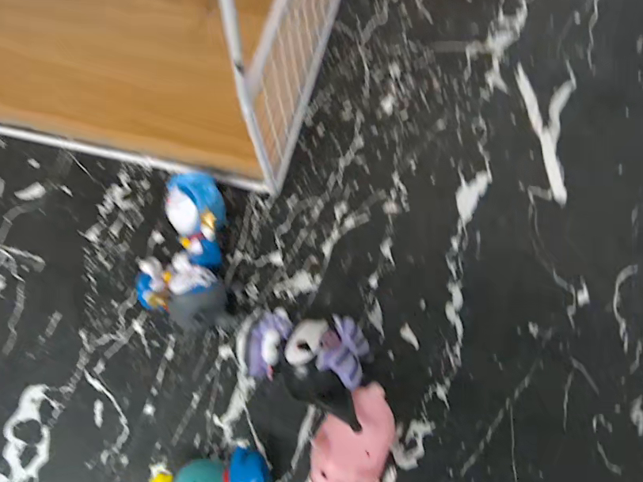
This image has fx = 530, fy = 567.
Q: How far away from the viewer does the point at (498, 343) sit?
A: 25.9cm.
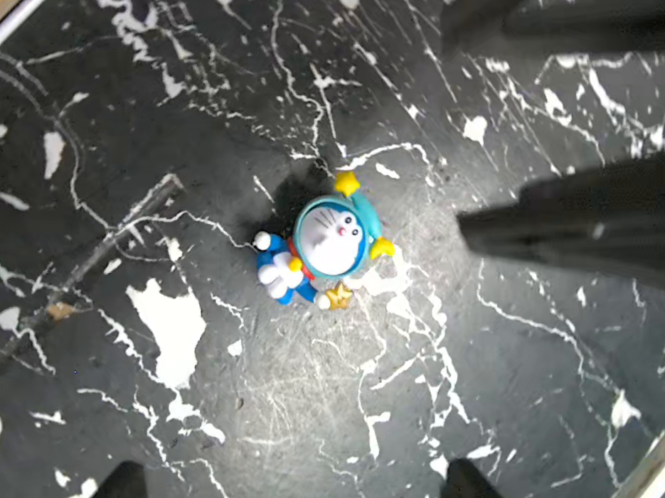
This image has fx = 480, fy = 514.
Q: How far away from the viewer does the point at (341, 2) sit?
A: 18.1cm.
